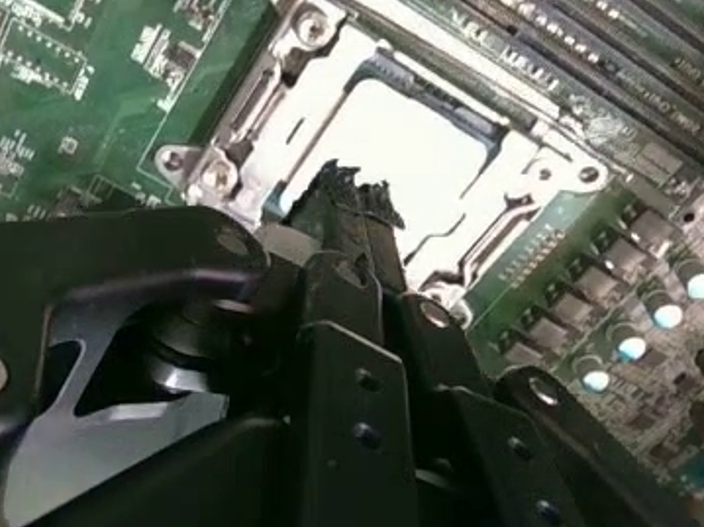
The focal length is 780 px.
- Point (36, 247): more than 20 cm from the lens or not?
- no
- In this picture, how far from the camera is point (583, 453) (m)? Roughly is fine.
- I'd say 0.11 m.
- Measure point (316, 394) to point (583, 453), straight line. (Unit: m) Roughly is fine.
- Just about 0.04 m.
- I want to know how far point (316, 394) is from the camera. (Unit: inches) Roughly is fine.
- It's roughly 3 in from the lens.
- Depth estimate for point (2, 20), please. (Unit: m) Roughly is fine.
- It's about 0.18 m away.
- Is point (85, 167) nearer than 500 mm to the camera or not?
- yes
